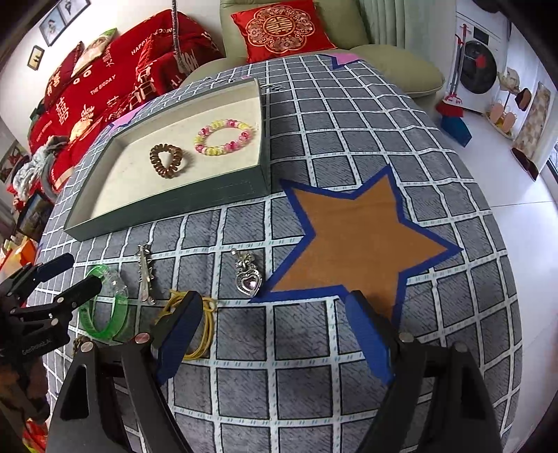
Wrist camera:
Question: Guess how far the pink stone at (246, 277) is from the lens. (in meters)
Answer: 0.149

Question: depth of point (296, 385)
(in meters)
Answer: 0.109

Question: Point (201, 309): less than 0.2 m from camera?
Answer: yes

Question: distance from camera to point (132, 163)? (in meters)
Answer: 0.263

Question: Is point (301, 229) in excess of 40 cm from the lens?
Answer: no

